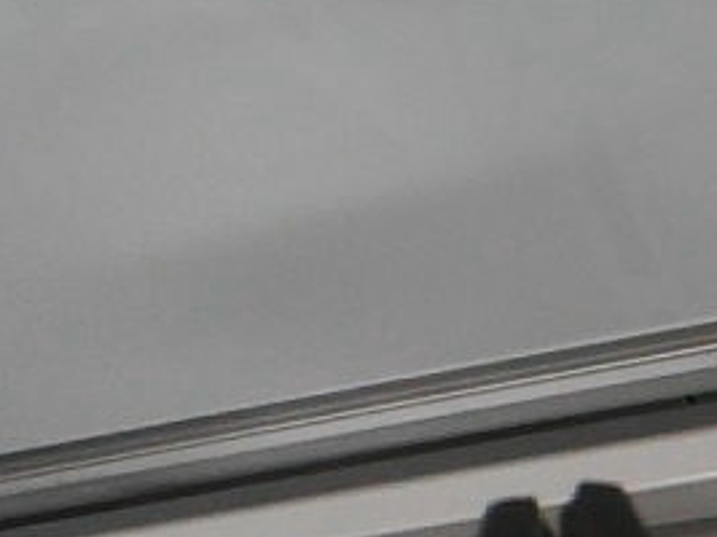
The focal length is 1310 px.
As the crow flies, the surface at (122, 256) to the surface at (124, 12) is 2 in.
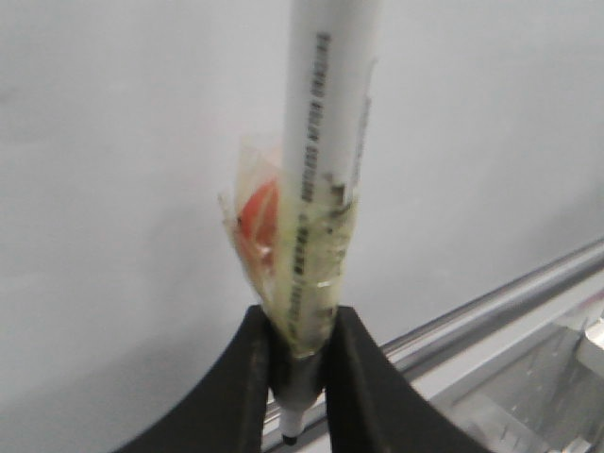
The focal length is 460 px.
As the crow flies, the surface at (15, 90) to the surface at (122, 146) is 1 in.
